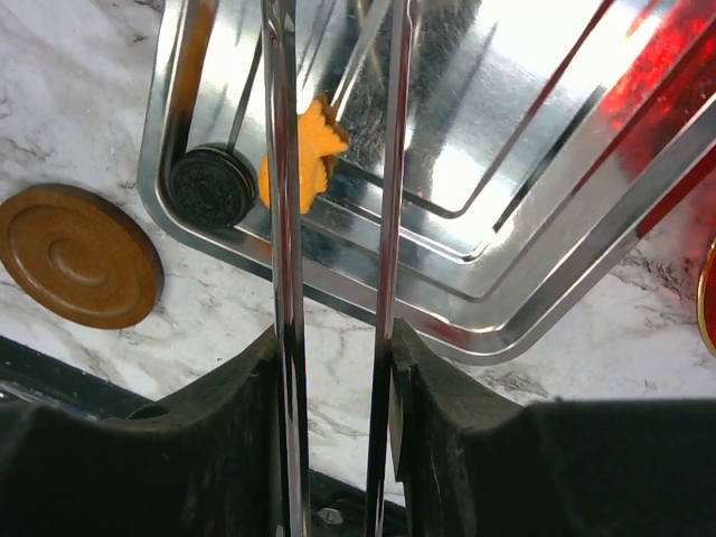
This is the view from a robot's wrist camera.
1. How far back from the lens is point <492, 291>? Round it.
It's 27cm away.
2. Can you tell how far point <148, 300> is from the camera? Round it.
Somewhere near 30cm.
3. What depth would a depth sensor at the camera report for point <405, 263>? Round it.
Around 27cm.
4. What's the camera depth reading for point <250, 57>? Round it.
Depth: 21cm.
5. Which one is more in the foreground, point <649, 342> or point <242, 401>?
Point <242, 401> is nearer.
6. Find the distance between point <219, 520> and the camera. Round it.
7cm or so.
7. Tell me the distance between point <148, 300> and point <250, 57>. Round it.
It comes to 18cm.
